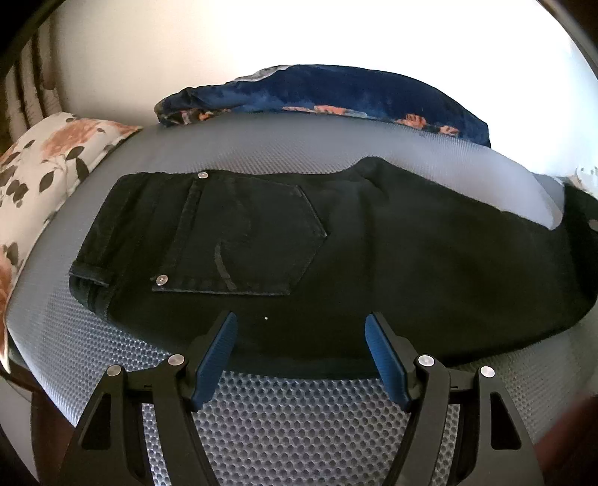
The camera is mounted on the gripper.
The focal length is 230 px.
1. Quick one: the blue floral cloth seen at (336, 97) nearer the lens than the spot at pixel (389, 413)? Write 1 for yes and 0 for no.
0
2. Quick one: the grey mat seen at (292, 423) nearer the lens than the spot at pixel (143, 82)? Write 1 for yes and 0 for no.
1
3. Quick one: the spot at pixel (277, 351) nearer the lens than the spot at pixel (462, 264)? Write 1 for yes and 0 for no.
1
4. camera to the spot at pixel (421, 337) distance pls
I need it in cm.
I'd say 13.9 cm.
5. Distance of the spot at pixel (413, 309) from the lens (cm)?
That's 15.5 cm.
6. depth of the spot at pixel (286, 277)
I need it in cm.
16.3 cm, roughly.
